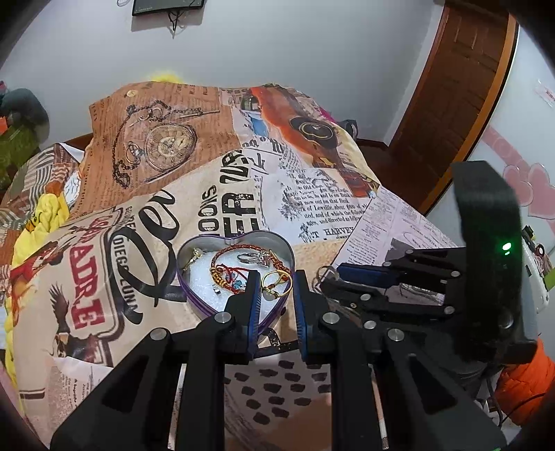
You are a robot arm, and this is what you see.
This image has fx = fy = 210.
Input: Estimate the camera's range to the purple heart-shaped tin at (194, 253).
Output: It's 18.1 cm away.
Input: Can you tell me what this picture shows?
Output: A black robot gripper is in front of a piece of furniture draped in patterned, printed fabric, where an open container of jewelry sits, with a brown door and pale walls behind.
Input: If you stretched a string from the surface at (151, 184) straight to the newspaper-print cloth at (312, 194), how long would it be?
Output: Around 31.6 cm, point to point.
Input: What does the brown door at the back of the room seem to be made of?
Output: The door seems to be made of wood.
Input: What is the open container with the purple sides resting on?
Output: The patterned, printed fabric
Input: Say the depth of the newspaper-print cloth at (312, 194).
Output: The depth is 29.4 cm.
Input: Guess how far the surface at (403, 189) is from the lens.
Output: About 157.4 cm from the camera.
